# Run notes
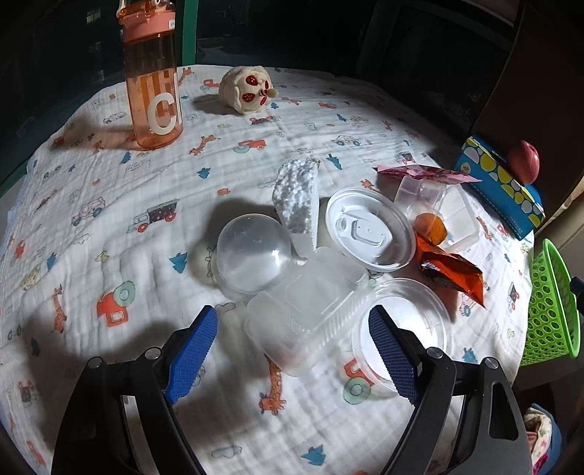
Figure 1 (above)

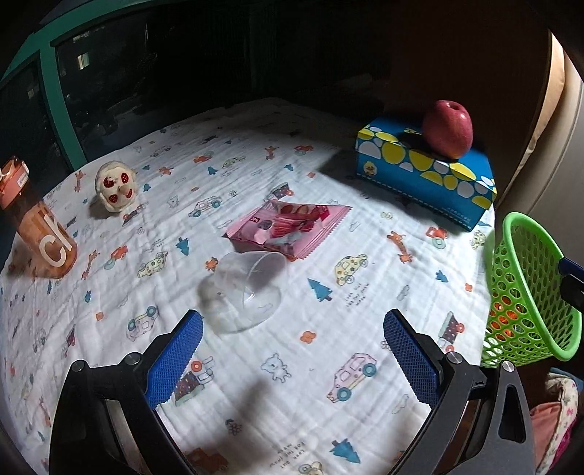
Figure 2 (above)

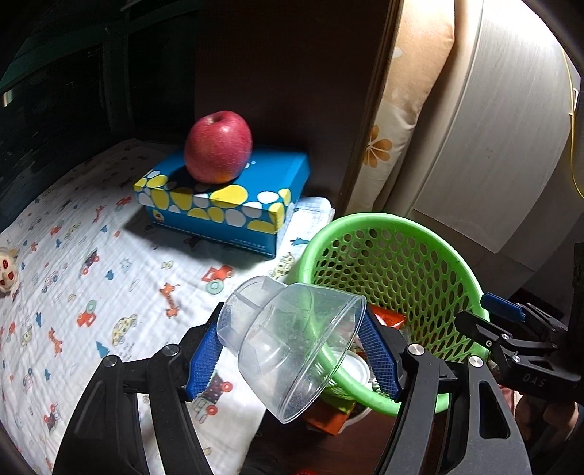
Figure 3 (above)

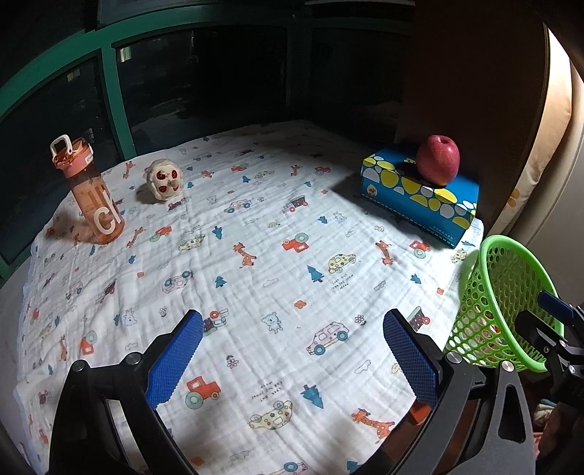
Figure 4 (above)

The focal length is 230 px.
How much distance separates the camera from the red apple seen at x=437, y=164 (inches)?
11.2 in.
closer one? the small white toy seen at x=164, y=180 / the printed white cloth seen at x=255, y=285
The printed white cloth.
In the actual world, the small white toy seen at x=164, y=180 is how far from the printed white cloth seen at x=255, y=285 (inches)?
11.6 in.
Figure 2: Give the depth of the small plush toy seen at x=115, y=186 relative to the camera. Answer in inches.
10.6 in.
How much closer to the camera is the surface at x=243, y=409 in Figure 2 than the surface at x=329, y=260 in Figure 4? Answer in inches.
6.8 in.
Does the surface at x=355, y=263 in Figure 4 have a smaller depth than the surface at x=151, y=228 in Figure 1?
No.
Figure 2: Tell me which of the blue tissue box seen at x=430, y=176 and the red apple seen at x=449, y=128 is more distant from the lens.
The blue tissue box.
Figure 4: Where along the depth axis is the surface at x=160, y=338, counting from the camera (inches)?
3.1 in.
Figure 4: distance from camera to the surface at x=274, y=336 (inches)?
9.8 in.
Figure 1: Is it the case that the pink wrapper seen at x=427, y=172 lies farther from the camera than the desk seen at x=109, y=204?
Yes.
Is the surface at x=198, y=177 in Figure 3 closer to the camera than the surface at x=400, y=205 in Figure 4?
Yes.
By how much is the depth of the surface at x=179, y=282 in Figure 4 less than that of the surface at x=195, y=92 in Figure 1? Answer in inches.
2.7 in.
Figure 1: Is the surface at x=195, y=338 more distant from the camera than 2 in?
Yes.
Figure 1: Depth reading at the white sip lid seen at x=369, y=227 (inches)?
8.4 in.
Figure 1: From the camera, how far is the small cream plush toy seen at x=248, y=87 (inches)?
10.8 in.
